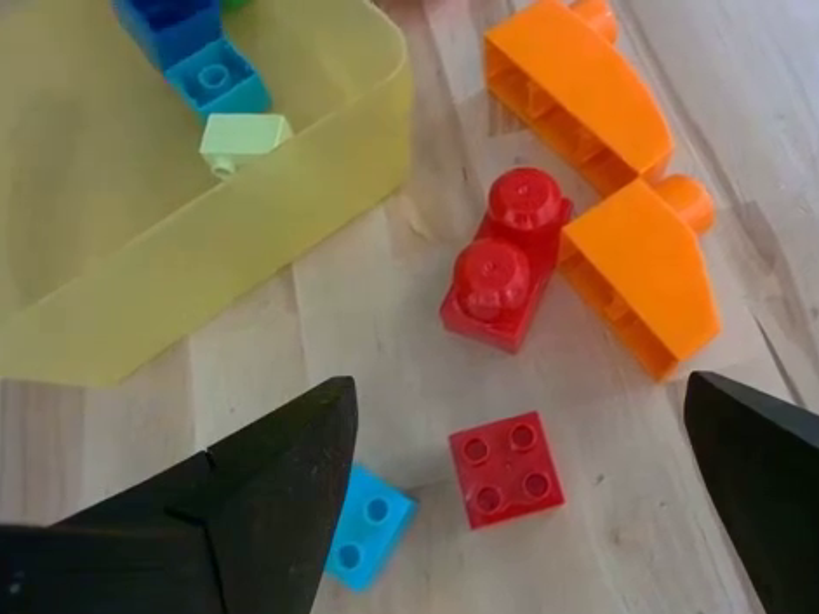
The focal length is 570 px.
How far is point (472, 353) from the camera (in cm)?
22.3
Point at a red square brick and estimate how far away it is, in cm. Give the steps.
Location: (505, 470)
Edges: (492, 423), (519, 517)
Size in the image = √((519 - 492)² + (517 - 423)²) = 98 px
Physical size ≈ 3.1 cm
Distance = focal length · physical size / size in the image = 570 · 3.1 / 98 = 18.0 cm
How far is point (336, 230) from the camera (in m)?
0.247
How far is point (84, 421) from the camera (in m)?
0.222
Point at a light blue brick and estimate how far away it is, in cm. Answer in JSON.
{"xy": [371, 526], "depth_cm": 18.2}
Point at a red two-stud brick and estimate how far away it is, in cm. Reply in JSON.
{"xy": [499, 266], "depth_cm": 19.5}
